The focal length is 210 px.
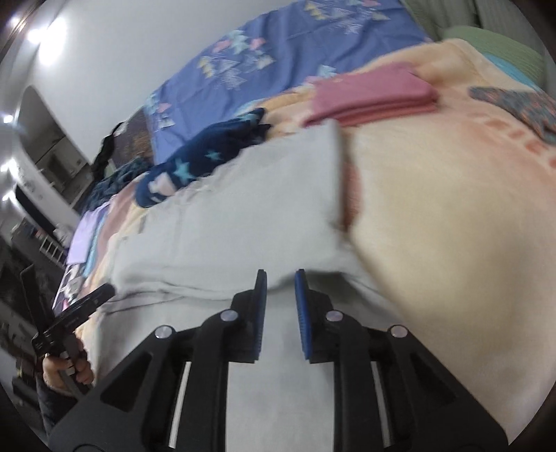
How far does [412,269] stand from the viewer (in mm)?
101

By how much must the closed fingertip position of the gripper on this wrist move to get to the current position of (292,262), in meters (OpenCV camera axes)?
(0.009, -0.006, 0.022)

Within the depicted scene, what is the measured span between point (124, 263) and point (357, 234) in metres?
0.378

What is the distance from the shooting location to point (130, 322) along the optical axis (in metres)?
0.207

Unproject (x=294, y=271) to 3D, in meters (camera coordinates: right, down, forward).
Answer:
(0.012, 0.035, 0.145)

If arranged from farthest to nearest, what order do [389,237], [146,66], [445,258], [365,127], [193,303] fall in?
[146,66]
[365,127]
[193,303]
[389,237]
[445,258]

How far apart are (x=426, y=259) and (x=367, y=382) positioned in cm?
8.5

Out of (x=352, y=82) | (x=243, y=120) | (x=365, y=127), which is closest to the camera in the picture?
(x=365, y=127)

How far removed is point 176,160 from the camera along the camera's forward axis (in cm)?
40.2

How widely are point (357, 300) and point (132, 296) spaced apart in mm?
292

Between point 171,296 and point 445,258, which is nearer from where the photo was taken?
point 445,258

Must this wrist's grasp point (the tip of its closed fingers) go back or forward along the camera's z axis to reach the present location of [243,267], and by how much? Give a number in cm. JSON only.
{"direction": "forward", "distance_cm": 4.8}

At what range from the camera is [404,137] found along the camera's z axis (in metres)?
0.171

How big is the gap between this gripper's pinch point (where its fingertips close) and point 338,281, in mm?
39

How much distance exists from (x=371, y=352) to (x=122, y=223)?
0.858m

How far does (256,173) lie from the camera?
257 mm

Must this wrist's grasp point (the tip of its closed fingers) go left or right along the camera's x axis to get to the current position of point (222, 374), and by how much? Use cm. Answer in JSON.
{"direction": "left", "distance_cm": 1.8}

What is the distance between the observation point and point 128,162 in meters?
1.045

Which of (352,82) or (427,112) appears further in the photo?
(352,82)

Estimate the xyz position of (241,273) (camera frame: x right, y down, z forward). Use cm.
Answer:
(-3.0, 4.4, 17.4)

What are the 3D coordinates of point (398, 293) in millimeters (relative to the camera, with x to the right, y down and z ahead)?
(66, 40, 98)

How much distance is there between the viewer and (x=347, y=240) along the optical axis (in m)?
0.139

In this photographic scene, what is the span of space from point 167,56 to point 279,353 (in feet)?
4.583

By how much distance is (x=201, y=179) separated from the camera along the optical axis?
352mm

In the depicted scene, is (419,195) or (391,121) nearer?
(419,195)

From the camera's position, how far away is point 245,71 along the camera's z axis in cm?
79.7

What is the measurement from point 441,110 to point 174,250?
1.253 feet
